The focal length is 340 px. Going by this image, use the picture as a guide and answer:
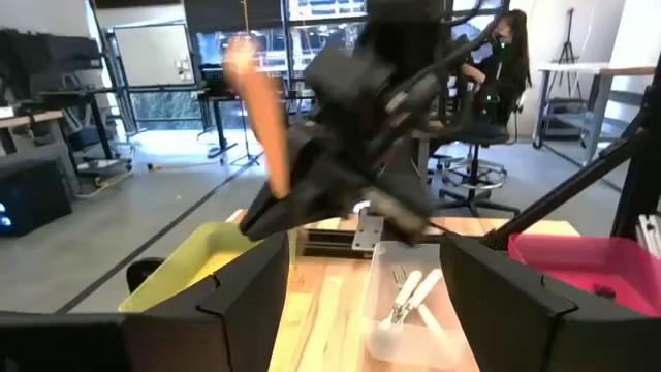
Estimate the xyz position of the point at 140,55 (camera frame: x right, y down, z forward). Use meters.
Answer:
(-2.649, -1.838, 4.550)

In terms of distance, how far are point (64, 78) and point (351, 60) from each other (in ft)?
14.400

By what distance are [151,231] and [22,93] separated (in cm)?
208.0

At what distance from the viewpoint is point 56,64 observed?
10.907ft

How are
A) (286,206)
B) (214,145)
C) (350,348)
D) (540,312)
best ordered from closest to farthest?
(540,312) → (286,206) → (350,348) → (214,145)

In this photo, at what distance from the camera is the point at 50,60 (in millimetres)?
3260

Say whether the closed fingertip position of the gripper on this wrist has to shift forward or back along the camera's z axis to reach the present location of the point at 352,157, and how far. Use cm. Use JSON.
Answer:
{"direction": "forward", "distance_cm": 14.0}

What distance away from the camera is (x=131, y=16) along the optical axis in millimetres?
4402

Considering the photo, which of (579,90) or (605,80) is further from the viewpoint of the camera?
(579,90)

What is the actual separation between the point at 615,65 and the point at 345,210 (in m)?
4.079

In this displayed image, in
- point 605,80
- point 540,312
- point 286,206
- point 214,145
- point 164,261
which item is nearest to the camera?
point 540,312

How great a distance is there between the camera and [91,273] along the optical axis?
2.051m

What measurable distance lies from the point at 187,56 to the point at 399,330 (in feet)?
16.378

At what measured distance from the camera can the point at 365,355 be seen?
41.6cm

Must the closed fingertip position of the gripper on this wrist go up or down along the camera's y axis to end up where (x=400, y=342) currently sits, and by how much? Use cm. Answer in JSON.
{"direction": "down", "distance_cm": 15.9}

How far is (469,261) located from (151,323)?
0.074 metres

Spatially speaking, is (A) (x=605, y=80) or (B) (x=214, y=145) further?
(B) (x=214, y=145)

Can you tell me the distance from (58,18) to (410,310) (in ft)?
17.044

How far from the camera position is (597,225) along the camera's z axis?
2.247 meters

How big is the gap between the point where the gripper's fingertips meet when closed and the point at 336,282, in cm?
46.8

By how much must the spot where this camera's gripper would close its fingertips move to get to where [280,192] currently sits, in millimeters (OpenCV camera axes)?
(-49, -17, 134)

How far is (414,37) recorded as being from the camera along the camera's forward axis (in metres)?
0.244

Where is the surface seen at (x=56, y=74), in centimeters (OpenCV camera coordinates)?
(-281.0, -115.6, 334.9)

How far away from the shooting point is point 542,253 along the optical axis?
54.3cm

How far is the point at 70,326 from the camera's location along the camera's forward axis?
0.035 metres

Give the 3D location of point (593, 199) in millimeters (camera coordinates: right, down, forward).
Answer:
(2040, 84, 2604)
